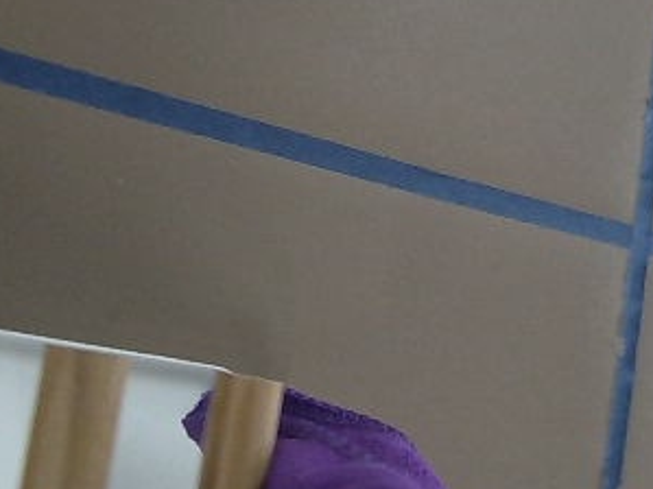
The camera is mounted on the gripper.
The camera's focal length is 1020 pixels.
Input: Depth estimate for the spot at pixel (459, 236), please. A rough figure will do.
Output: 0.37 metres.
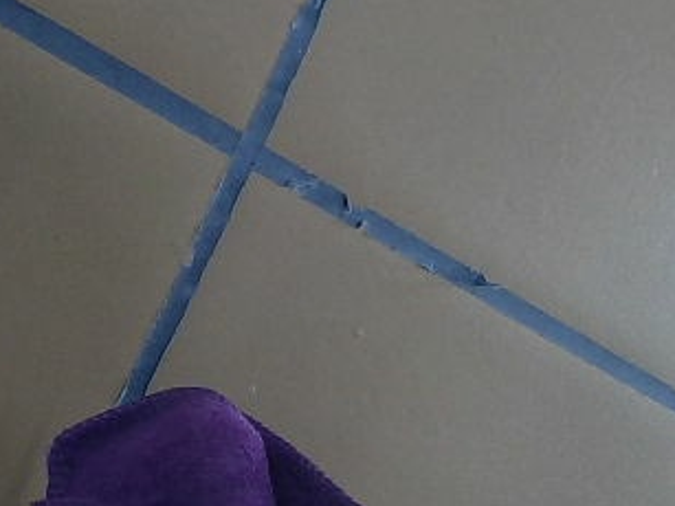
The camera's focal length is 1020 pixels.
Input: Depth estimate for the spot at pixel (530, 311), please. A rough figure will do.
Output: 0.47 metres.
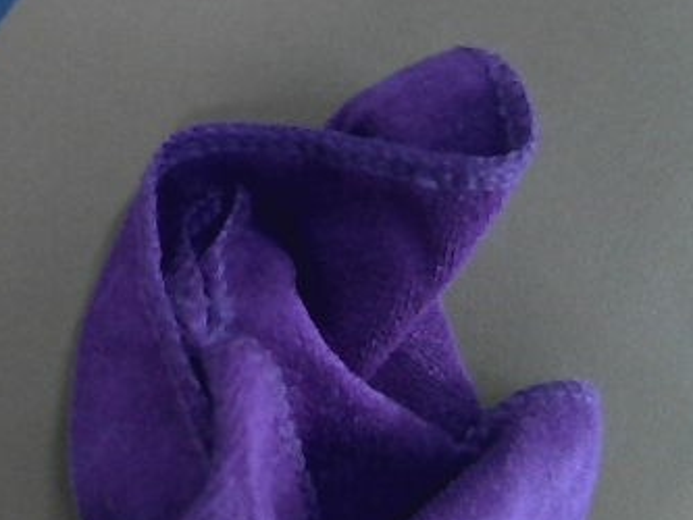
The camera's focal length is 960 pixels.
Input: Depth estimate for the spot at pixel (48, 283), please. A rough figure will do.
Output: 0.19 metres.
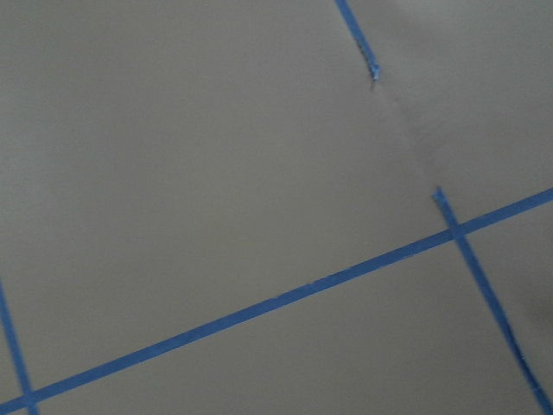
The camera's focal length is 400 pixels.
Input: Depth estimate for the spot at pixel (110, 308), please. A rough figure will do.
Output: 0.35 metres.
